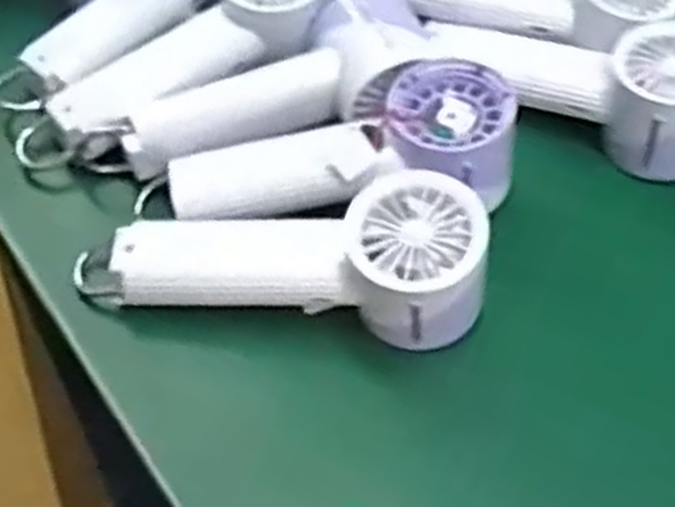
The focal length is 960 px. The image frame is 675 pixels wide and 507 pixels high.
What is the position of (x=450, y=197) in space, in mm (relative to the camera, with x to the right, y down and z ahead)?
(51, -26, 438)

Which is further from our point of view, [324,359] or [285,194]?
[324,359]

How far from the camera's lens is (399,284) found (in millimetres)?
417

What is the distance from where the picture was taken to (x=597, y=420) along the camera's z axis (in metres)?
0.569

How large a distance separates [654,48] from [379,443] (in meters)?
0.276

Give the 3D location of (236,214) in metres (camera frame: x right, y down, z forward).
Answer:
(-0.050, -0.019, 0.482)

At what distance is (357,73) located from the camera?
0.505m

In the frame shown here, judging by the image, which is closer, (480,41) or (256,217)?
(256,217)

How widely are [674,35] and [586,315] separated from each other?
0.170 meters

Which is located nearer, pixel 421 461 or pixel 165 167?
pixel 165 167

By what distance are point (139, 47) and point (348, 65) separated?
0.119 metres

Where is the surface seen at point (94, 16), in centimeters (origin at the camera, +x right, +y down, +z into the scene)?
(-13.7, -13.4, 55.1)

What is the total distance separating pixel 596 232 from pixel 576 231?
0.012 meters

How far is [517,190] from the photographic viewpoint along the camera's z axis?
0.580 m

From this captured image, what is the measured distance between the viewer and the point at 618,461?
565 mm

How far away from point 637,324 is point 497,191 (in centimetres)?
13.4

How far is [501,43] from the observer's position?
1.822 feet

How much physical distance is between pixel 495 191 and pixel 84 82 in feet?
0.747

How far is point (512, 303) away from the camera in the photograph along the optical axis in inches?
22.89

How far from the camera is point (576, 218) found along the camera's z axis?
582 millimetres

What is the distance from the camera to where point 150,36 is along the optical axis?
1.772 feet
